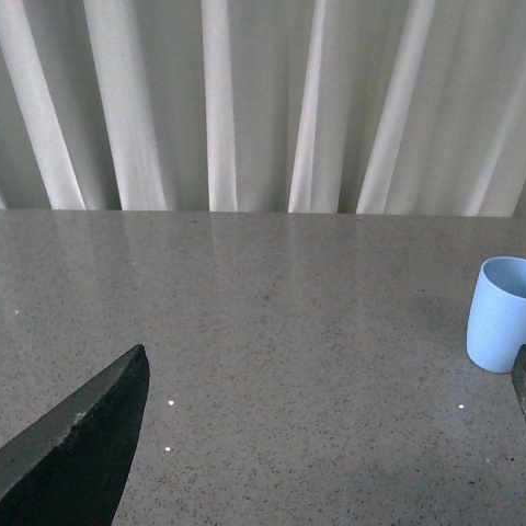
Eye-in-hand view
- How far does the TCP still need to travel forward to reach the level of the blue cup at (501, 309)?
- 0.247m
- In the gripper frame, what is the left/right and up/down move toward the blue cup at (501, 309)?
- 0.188m right / 0.161m down
